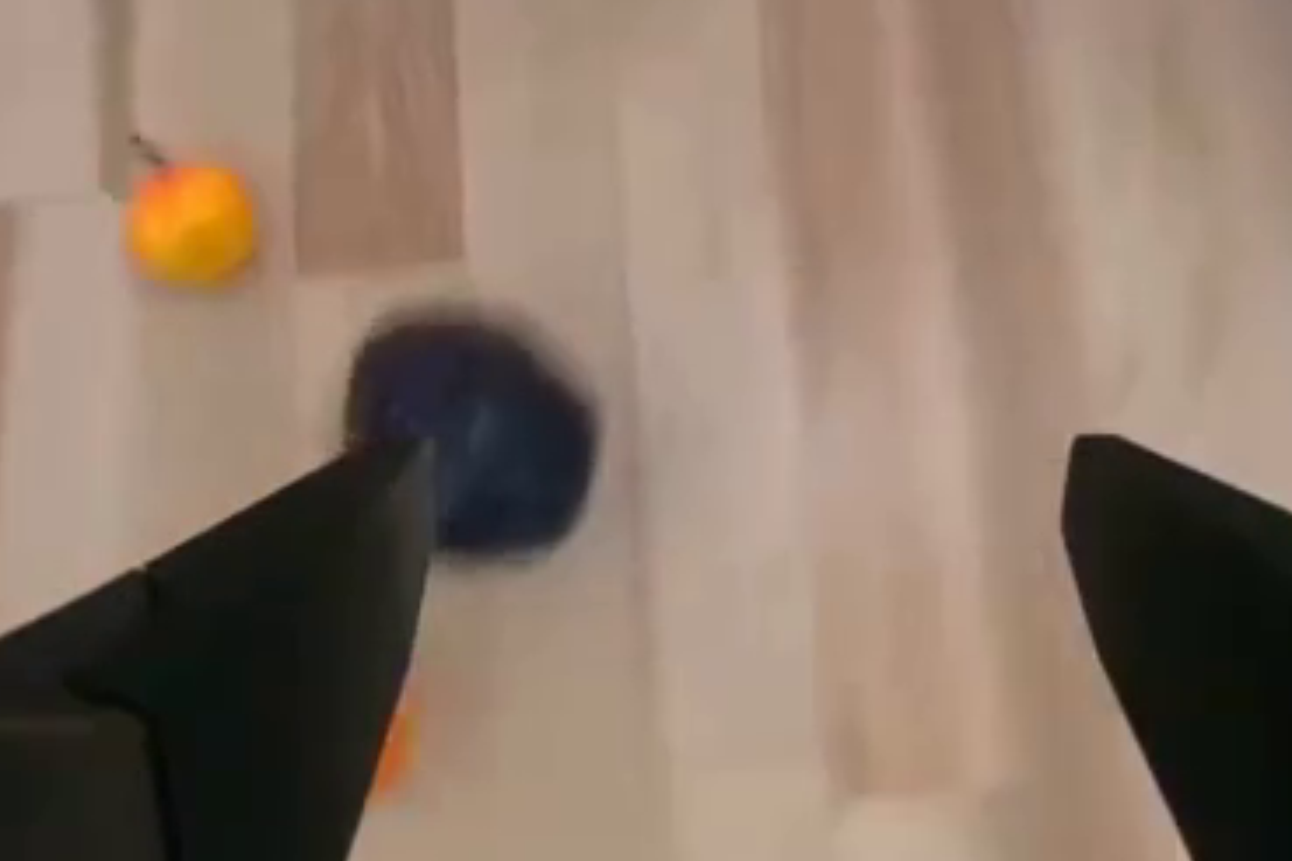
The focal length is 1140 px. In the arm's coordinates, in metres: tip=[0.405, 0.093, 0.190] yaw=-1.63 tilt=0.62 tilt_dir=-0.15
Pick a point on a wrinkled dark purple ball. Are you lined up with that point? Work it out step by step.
Wrinkled dark purple ball: pixel (453, 386)
Where the gripper would land if lowered vertically: (645, 553)
Error right in the picture ≈ -0.045 m
Error up in the picture ≈ 0.034 m
Picture right, in the arm's axes = (cos(yaw), sin(yaw)) = (cos(-1.63), sin(-1.63)) = (-0.059, -0.998)
Picture up, in the arm's axes = (-sin(yaw), cos(yaw)) = (0.998, -0.059)
Move = error right * picture right + error up * picture up = -0.045 * (-0.059, -0.998) + 0.034 * (0.998, -0.059) = (0.037, 0.043) m
Goal = tip + move = (0.405, 0.093) + (0.037, 0.043) = (0.442, 0.136) m
Length of the move = sqrt(0.037^2 + 0.043^2) = 0.057 m
Lined up (within 0.02 m)? 0.057 >= 0.02, so no
